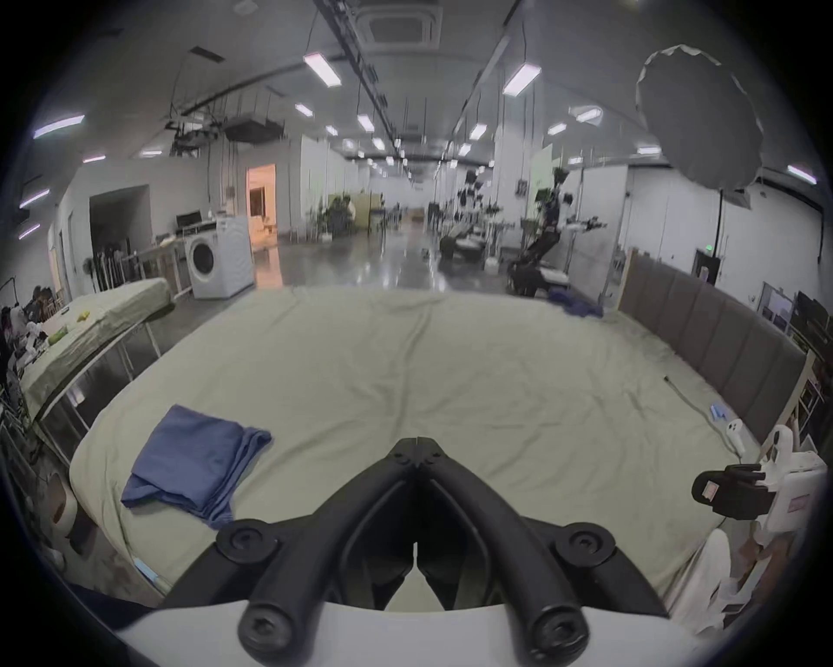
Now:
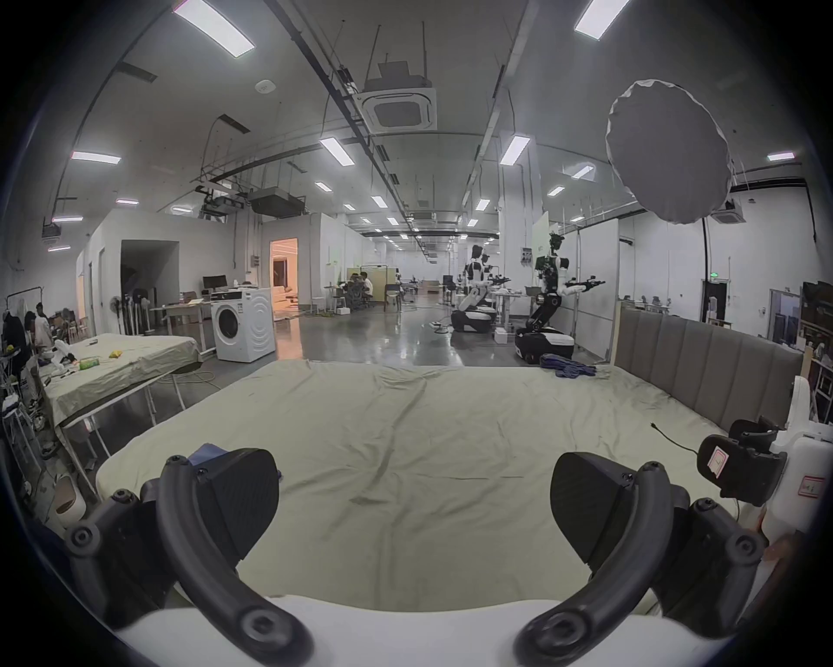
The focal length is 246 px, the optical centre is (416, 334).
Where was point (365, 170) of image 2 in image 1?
[353, 89]
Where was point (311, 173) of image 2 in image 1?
[292, 95]
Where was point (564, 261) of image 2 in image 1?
[568, 196]
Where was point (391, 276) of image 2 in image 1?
[376, 201]
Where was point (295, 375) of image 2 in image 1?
[278, 305]
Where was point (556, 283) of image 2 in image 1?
[557, 218]
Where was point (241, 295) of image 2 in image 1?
[216, 225]
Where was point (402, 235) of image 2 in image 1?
[388, 159]
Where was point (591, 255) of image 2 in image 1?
[594, 196]
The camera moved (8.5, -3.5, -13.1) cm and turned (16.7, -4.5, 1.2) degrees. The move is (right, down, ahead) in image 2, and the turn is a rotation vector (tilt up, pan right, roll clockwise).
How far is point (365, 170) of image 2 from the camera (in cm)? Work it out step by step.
In image 1: (353, 89)
Lens distortion: too large to triangulate
Estimated depth ~ 616.7 cm
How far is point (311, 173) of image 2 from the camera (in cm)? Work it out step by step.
In image 1: (292, 95)
Lens distortion: too large to triangulate
Estimated depth ~ 615.3 cm
